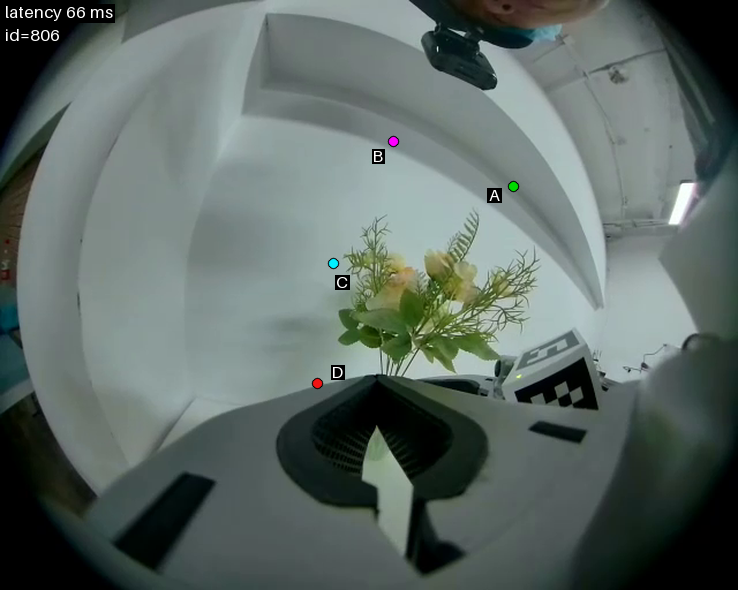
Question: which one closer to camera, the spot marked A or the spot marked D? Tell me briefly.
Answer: It's the spot marked D.

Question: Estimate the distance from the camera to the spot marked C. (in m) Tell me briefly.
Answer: I'd say 0.30 m.

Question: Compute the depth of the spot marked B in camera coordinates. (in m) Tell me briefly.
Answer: Estimated at 0.31 m.

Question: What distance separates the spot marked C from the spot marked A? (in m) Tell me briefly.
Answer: I'd say 0.68 m.

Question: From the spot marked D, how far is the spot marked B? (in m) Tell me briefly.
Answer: My estimate is 0.54 m.

